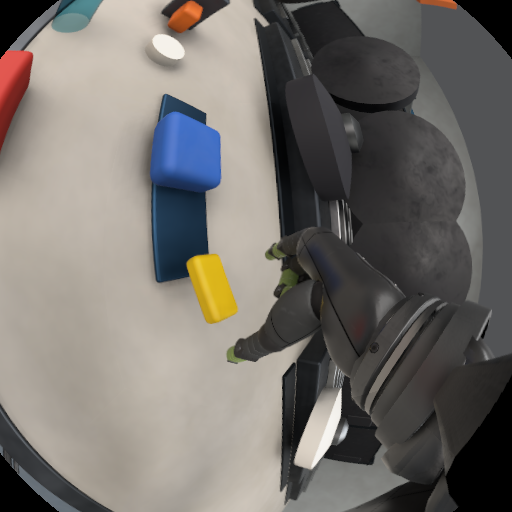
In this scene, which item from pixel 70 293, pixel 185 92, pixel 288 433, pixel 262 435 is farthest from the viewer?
pixel 288 433

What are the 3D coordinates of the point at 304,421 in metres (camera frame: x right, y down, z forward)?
(0.180, 0.613, 0.522)

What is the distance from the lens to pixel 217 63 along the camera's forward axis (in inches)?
9.81

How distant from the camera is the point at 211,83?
243mm

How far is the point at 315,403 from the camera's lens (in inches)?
19.74

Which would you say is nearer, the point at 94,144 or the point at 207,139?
the point at 94,144

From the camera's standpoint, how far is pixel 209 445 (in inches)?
8.46

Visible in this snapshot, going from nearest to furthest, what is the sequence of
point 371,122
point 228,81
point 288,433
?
point 228,81, point 371,122, point 288,433

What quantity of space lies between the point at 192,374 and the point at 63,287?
0.618ft

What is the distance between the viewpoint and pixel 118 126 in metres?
0.135

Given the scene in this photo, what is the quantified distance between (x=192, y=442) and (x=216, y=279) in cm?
27.2

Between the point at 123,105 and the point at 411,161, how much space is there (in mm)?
652

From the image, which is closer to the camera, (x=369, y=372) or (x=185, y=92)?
(x=369, y=372)

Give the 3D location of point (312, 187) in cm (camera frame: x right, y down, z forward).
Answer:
(14.3, -17.3, 45.8)

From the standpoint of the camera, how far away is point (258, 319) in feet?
1.169

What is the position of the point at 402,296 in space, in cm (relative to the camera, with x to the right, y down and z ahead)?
(6.9, 1.9, 7.2)

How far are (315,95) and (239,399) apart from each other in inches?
24.20

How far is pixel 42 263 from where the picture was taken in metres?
0.087

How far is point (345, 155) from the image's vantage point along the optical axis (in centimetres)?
38.1

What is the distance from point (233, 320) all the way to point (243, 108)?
1.352 feet

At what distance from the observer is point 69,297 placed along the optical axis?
0.107m

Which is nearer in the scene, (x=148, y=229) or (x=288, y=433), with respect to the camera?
(x=148, y=229)

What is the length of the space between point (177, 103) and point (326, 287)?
0.274 meters
